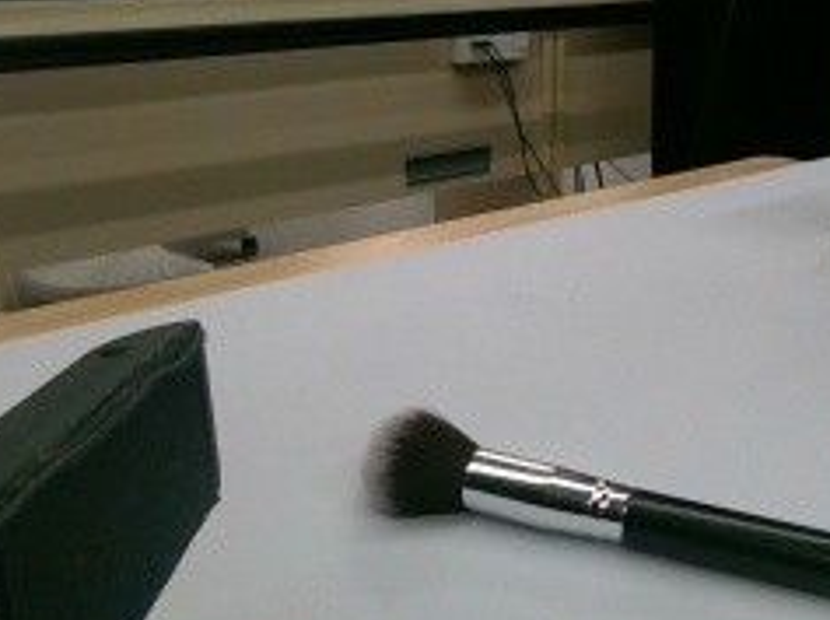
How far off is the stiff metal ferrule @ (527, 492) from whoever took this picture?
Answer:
0.235 metres
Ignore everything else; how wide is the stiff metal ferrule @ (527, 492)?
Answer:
0.019 metres
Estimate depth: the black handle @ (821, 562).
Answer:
0.207 metres
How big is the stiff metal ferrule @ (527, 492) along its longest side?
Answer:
0.049 metres
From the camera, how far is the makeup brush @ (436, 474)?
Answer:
0.241 metres
